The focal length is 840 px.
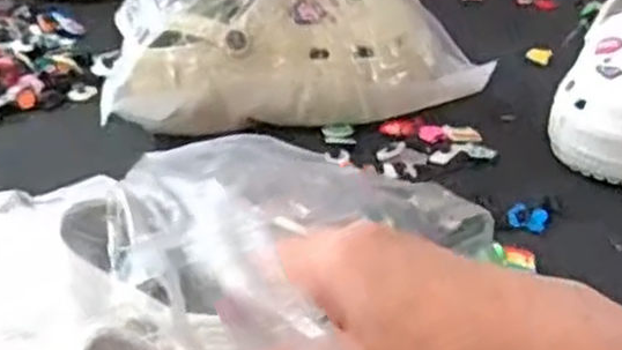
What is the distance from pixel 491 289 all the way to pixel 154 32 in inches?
20.04

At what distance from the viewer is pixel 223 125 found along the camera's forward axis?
0.725 meters

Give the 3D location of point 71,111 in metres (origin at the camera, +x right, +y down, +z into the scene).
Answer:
(-0.212, -0.056, 0.782)

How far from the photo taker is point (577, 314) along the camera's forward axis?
288 millimetres

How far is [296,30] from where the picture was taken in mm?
726

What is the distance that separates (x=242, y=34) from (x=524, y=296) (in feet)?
1.529

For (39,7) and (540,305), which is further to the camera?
(39,7)

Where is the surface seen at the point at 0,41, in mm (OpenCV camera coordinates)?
(-303, -131, 871)

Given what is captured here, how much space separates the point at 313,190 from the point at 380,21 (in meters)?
0.365

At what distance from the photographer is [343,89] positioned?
0.733m

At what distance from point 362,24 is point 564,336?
497 mm

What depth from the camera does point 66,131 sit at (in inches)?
29.37

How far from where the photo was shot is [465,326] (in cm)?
29.2

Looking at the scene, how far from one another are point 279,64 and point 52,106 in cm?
21.6

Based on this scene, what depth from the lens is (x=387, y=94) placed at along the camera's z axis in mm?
736

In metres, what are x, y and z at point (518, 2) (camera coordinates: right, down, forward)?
(0.276, -0.230, 1.106)

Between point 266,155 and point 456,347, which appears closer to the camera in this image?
point 456,347

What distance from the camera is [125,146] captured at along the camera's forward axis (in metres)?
0.728

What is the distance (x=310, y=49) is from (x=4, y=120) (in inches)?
10.77

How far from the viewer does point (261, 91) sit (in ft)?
2.379

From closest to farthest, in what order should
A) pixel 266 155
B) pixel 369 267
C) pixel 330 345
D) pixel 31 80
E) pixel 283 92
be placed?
pixel 330 345, pixel 369 267, pixel 266 155, pixel 283 92, pixel 31 80

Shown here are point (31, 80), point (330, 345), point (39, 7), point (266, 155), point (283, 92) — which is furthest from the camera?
point (39, 7)

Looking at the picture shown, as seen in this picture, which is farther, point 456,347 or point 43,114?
point 43,114
